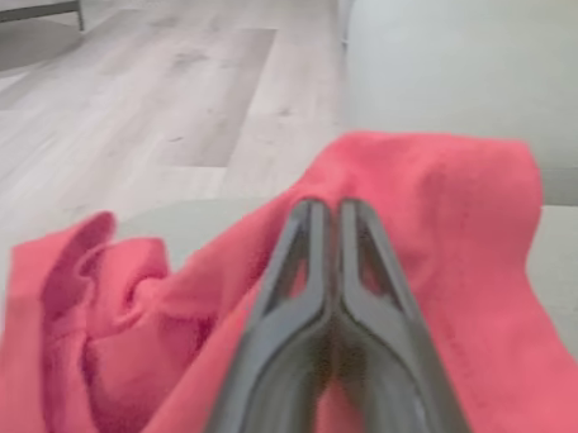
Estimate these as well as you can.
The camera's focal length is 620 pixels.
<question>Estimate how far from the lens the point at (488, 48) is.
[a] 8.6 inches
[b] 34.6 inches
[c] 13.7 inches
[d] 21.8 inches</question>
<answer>[b] 34.6 inches</answer>
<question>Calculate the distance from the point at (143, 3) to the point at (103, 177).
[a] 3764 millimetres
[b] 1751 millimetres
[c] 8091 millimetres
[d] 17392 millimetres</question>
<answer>[b] 1751 millimetres</answer>
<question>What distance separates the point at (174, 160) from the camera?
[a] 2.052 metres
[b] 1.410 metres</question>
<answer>[b] 1.410 metres</answer>
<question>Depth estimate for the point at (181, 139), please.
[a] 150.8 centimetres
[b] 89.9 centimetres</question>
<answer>[a] 150.8 centimetres</answer>
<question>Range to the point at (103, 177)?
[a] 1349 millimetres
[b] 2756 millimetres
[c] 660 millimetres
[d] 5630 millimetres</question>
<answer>[a] 1349 millimetres</answer>
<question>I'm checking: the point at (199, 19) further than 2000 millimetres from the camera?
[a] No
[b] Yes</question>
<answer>[b] Yes</answer>
